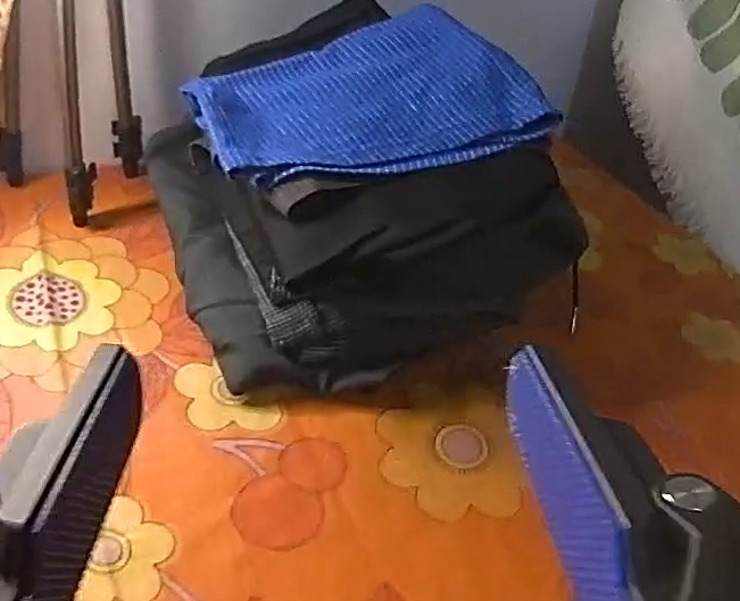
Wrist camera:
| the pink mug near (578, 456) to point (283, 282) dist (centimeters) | no pink mug in this image |
